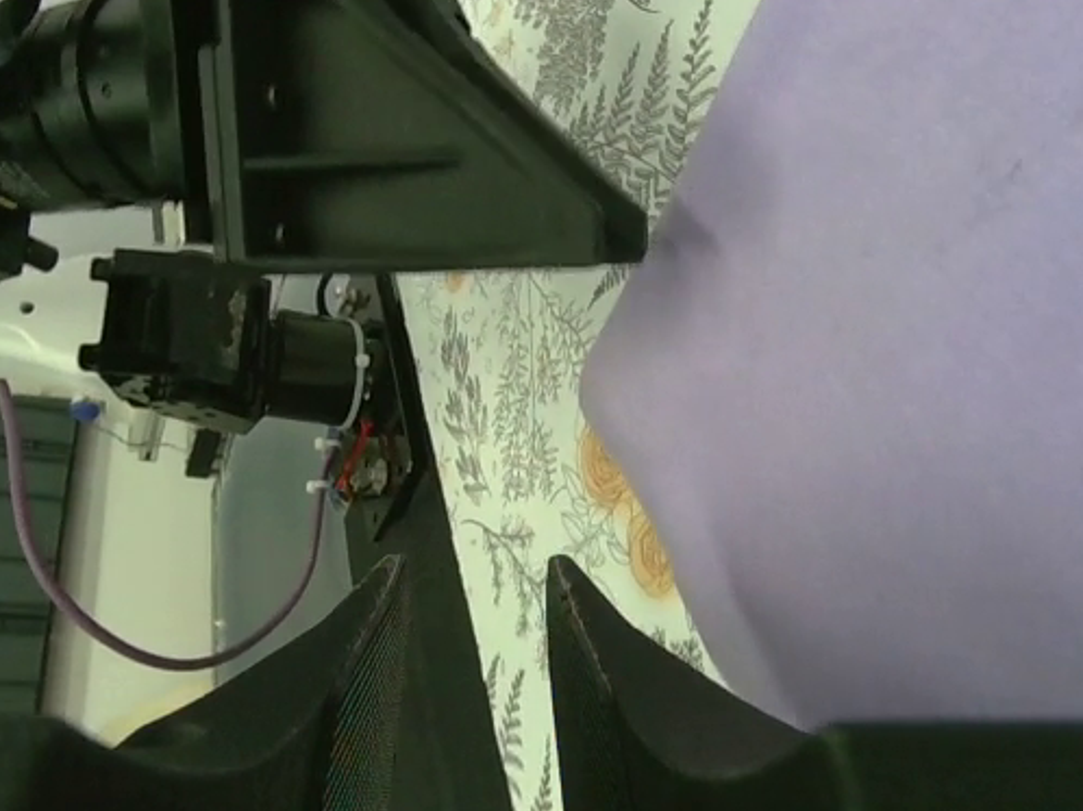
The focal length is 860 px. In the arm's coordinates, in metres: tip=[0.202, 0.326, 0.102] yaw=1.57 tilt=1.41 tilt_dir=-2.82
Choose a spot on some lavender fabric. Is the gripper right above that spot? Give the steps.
Lavender fabric: pixel (881, 377)
Going straight down, the gripper lands at: (752, 603)
Gap right in the picture ≈ 0.040 m
Gap up in the picture ≈ 0.034 m
Picture right, in the arm's axes = (cos(yaw), sin(yaw)) = (cos(1.57), sin(1.57)) = (0.001, 1.000)
Picture up, in the arm's axes = (-sin(yaw), cos(yaw)) = (-1.000, 0.001)
Move = gap right × picture right + gap up × picture up = 0.040 × (0.001, 1.000) + 0.034 × (-1.000, 0.001) = (-0.034, 0.040) m
Target = tip + move = (0.202, 0.326) + (-0.034, 0.040) = (0.168, 0.366) m
Length of the move = √((-0.034)² + 0.040²) = 0.052 m
Lined up (within 0.02 m)? 0.052 ≥ 0.02, so no
